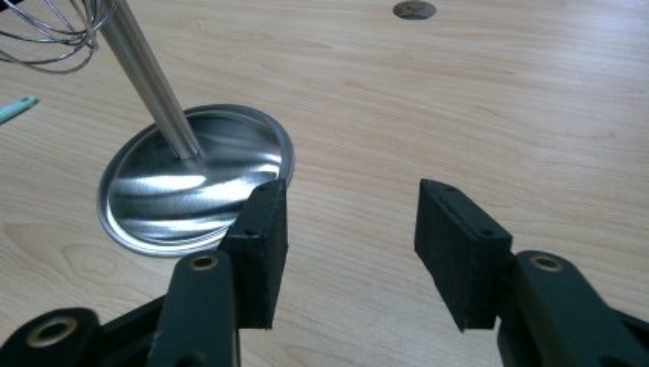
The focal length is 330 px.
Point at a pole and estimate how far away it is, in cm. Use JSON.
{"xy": [147, 78], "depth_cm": 18.9}
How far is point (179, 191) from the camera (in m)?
0.233
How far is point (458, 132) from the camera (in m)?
0.257
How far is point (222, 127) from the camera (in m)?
0.273
